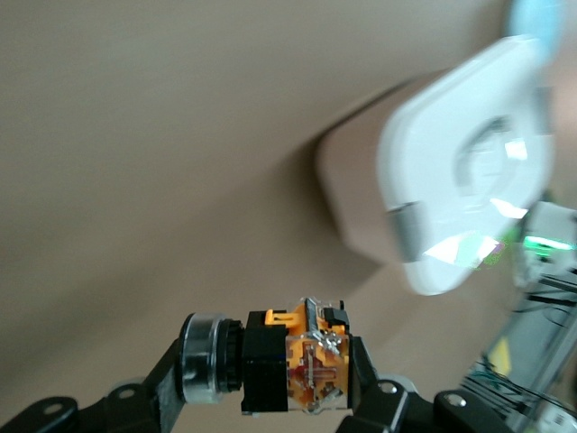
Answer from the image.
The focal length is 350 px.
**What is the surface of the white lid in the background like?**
Smooth and glossy, with bright reflections

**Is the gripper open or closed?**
The gripper is closed around a small part with an orange and clear body.

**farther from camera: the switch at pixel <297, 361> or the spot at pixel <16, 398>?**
the spot at pixel <16, 398>

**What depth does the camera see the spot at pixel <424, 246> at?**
384 mm

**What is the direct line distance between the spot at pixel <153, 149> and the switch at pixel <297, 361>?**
297 mm

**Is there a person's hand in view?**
No, there isn't.

